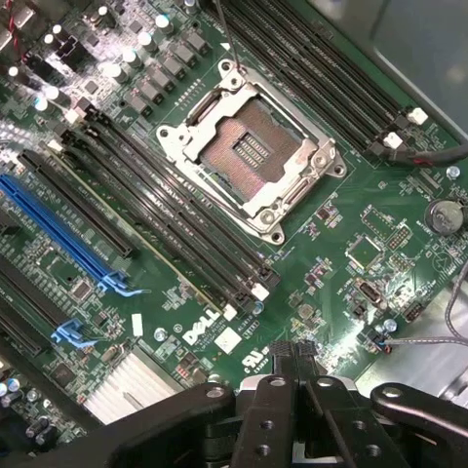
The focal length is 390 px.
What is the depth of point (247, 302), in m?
0.219
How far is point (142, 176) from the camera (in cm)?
23.6
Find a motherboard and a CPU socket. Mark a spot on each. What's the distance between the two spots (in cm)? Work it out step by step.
Motherboard: pixel (182, 209), depth ~ 23.4 cm
CPU socket: pixel (246, 145), depth ~ 23.5 cm
Difference in the image plane ~ 5.5 cm
Depth difference = 23.5 - 23.4 = 0.1 cm
Straight-line distance = sqrt(difference in the image plane**2 + depth difference**2) = sqrt(5.5**2 + 0.1**2) = 5.5 cm
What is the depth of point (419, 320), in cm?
24.3
